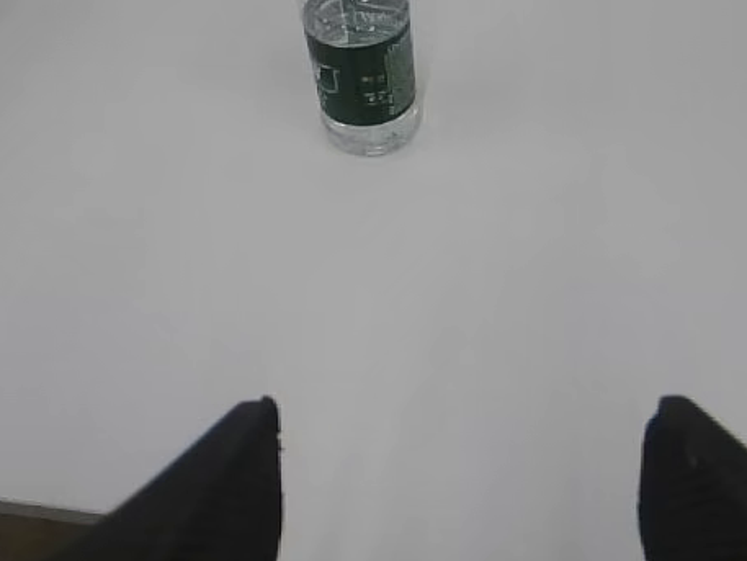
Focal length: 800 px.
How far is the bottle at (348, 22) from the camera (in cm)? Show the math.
Actual size ≈ 5.7 cm
Edges: (302, 31), (410, 11)
Apparent size = √((410 - 302)² + (31 - 11)²) = 110 px
Depth = focal length × actual size / apparent size = 800 × 5.7 / 110 = 41.5 cm
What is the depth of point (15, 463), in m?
0.343
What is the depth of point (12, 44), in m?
0.519
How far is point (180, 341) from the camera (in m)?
0.383
